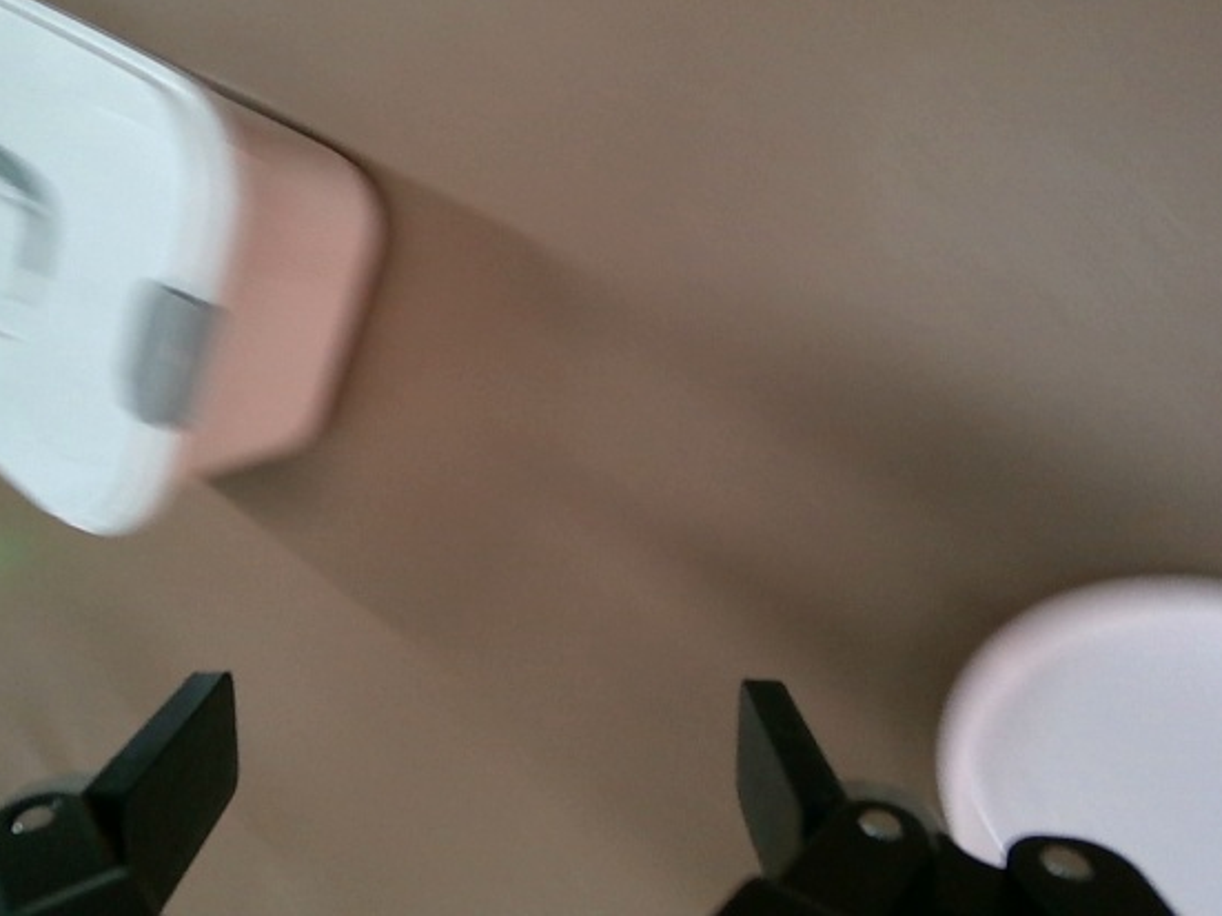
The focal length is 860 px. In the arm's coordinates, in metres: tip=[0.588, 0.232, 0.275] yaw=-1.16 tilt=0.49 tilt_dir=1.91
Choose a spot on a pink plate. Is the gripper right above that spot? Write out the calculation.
Pink plate: pixel (1147, 739)
Where the gripper would land: (800, 464)
Error right in the image ≈ 0.143 m
Error up in the image ≈ -0.105 m
Image right, in the arm's axes = (cos(yaw), sin(yaw)) = (cos(-1.16), sin(-1.16)) = (0.399, -0.917)
Image up, in the arm's axes = (-sin(yaw), cos(yaw)) = (0.917, 0.399)
Move = error right * image right + error up * image up = 0.143 * (0.399, -0.917) + (-0.105) * (0.917, 0.399) = (-0.039, -0.173) m
Goal = tip + move = (0.588, 0.232) + (-0.039, -0.173) = (0.549, 0.059) m
Length of the move = sqrt((-0.039)^2 + (-0.173)^2) = 0.177 m
Lined up (within 0.02 m)? 0.177 >= 0.02, so no
